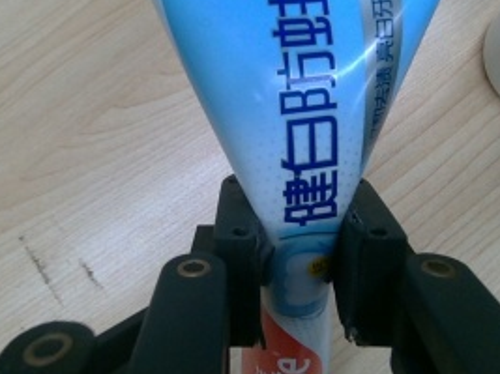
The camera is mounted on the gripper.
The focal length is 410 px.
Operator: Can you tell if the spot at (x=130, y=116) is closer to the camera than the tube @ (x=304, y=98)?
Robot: no
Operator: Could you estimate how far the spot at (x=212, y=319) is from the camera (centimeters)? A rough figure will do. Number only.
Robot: 6
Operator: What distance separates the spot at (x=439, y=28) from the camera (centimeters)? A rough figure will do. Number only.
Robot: 21
